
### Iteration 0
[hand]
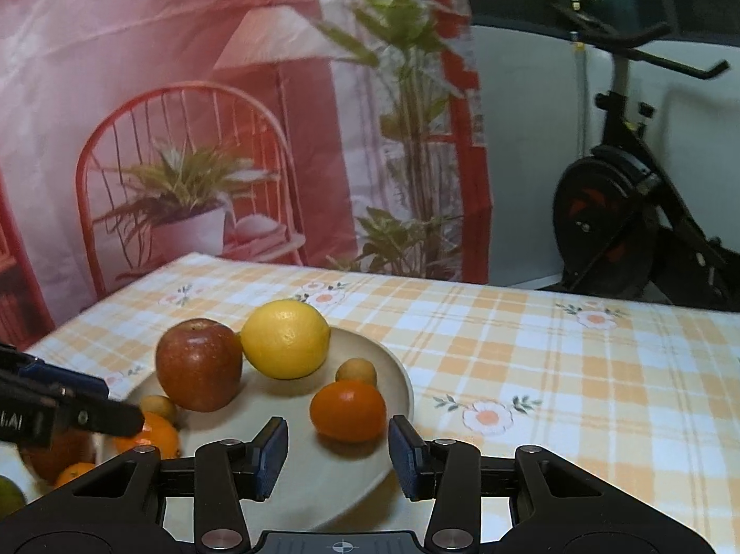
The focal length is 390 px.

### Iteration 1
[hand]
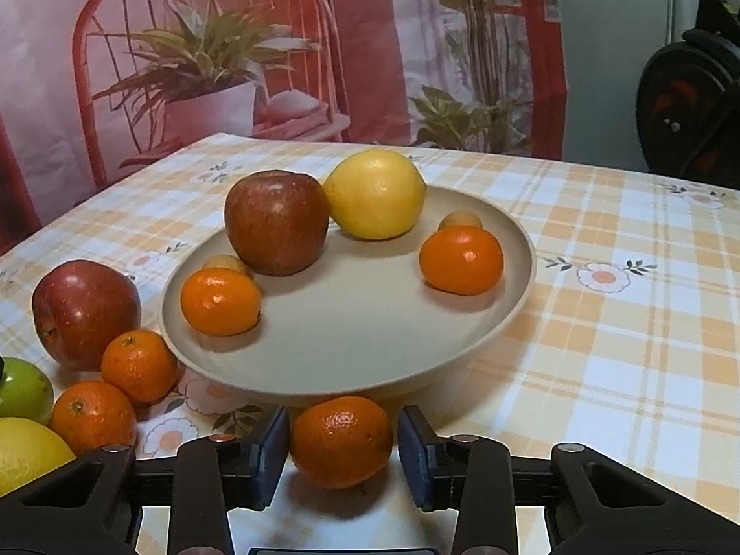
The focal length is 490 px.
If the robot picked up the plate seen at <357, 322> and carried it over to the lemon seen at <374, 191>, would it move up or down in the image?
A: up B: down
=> A
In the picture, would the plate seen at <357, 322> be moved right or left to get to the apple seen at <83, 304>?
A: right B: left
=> B
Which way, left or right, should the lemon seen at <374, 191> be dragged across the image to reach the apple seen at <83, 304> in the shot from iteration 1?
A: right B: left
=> B
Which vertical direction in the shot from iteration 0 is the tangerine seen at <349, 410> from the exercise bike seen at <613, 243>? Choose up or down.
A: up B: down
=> B
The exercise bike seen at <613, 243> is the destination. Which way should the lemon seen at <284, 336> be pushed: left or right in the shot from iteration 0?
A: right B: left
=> A
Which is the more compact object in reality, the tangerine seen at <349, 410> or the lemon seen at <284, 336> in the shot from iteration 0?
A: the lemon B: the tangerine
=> B
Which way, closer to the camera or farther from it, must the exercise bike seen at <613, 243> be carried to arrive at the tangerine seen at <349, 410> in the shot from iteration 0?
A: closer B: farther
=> A
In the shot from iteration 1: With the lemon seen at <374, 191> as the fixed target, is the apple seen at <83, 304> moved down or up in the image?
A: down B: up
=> B
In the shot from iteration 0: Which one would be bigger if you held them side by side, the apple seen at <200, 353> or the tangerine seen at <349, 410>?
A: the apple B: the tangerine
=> A
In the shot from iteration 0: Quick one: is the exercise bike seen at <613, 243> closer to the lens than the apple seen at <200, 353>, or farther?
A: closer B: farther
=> B
